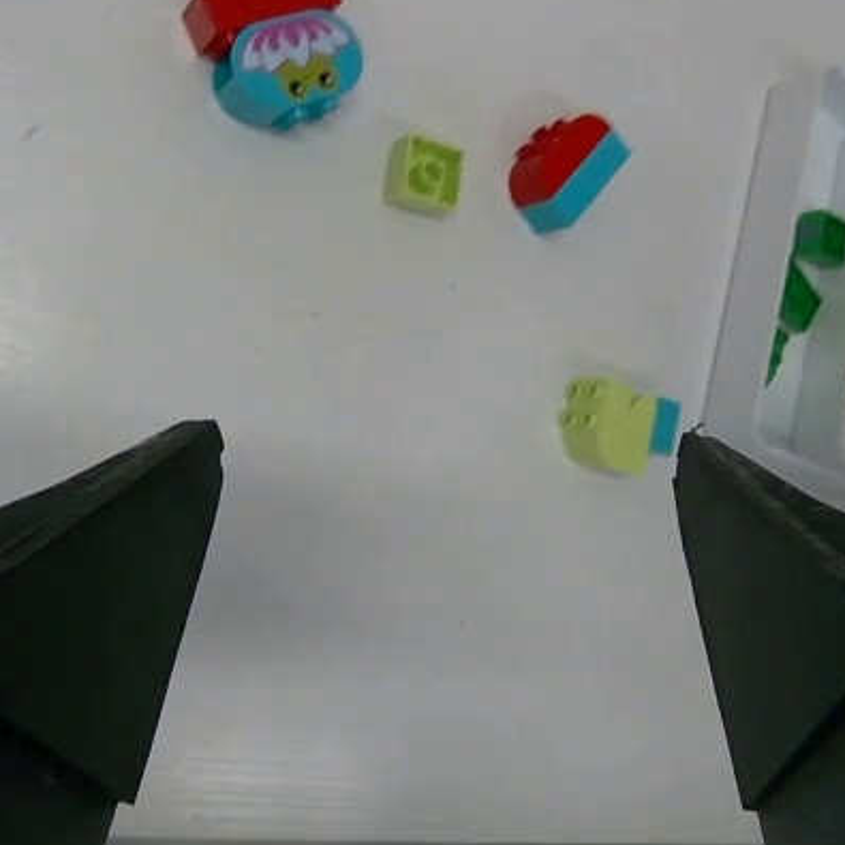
Sweeping across the image from its right edge, which of the green brick at (822, 234) or the red lego at (217, 9) would the gripper draw level with first?
A. the red lego
B. the green brick
B
Packing a shelf left to right in the order shown in the photo, does the red lego at (217, 9) go in after or before the yellow-green lego at (422, 165)?
A. after
B. before
B
If the yellow-green lego at (422, 165) slid into the green brick at (822, 234), which way would the green brick at (822, 234) get knocked from the camera's view, left or right?
A. left
B. right
B
If you crop this photo a little at a time from the top edge, which of the yellow-green lego at (422, 165) or the red lego at (217, 9) gets cut off first?
A. the yellow-green lego
B. the red lego
B
A rope from the camera is just long enough to reach the red lego at (217, 9). Would it reach the green brick at (822, 234) too?
A. yes
B. no
B
If the photo is revealed on screen with an upward wipe, which of the red lego at (217, 9) or the yellow-green lego at (422, 165) shows up first?
A. the red lego
B. the yellow-green lego
B
